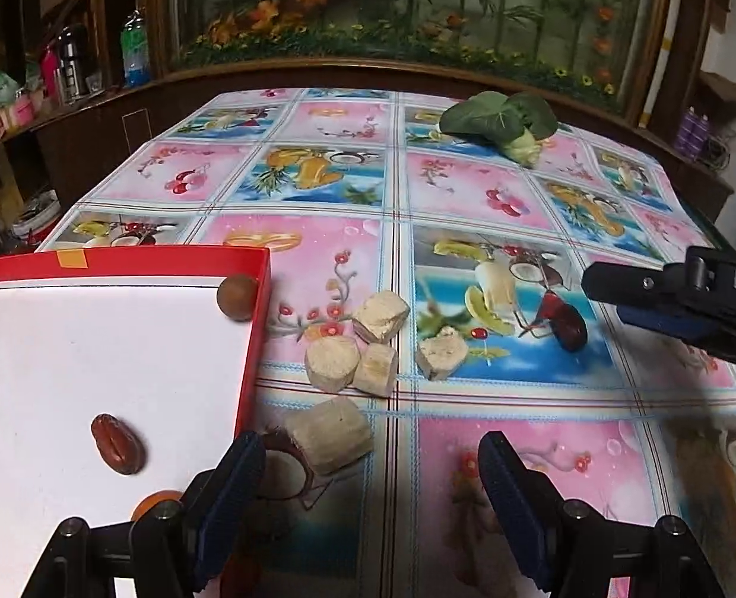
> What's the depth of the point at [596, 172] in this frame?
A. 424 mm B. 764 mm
A. 424 mm
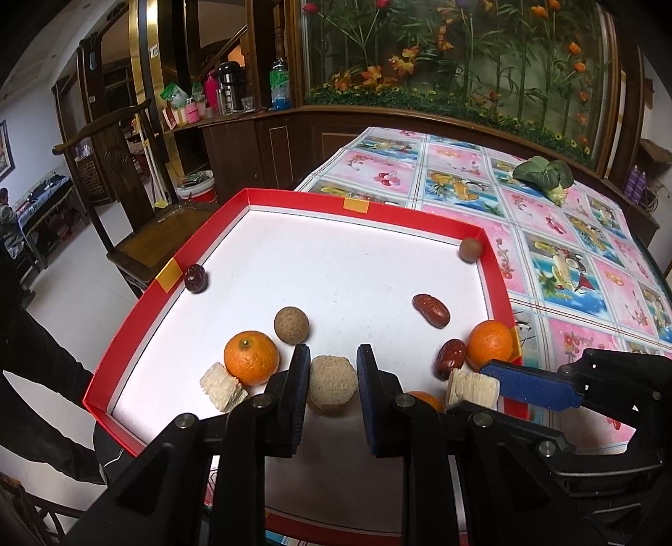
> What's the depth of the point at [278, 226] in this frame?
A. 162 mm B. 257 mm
B. 257 mm
